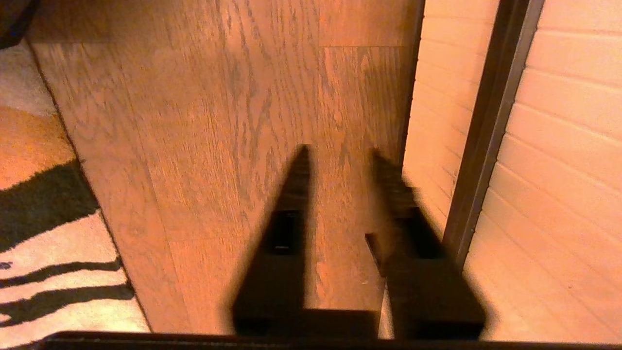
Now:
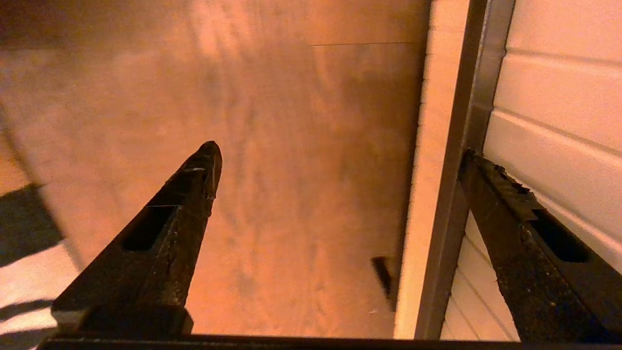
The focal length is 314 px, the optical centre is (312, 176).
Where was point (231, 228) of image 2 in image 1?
[244, 203]
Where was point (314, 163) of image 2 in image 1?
[319, 148]
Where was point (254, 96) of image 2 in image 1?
[271, 88]
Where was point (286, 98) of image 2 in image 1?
[298, 91]
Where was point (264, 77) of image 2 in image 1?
[280, 72]
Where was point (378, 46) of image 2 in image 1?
[377, 49]
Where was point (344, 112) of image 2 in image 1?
[346, 104]
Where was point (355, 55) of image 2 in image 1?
[357, 56]
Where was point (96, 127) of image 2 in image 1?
[135, 111]
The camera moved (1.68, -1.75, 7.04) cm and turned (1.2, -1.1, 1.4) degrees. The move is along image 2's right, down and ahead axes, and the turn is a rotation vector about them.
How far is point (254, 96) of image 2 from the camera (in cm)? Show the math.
Same point in image 1: (271, 88)
Lens distortion: small
Corrected for the turn = (271, 88) rotated by (-1.2, 1.1, -1.4) degrees = (275, 96)
Disparity in x = 275 - 254 = 21 px
Pixels from centre = 275 - 312 = -37 px
Depth = (focal length × move right - pixels from centre × move ahead) / disparity = (314 × 1.68 - (-37) × 7.04) / 21 = (527.52 - (-260.48)) / 21 = 788 / 21 = 37.5 cm
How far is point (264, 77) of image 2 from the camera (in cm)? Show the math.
Same point in image 1: (280, 72)
Lens distortion: small
Corrected for the turn = (280, 72) rotated by (-1.2, 1.1, -1.4) degrees = (284, 80)
Disparity in x = 284 - 264 = 20 px
Pixels from centre = 284 - 312 = -28 px
Depth = (focal length × move right - pixels from centre × move ahead) / disparity = (314 × 1.68 - (-28) × 7.04) / 20 = (527.52 - (-197.12)) / 20 = 724.64 / 20 = 36.2 cm
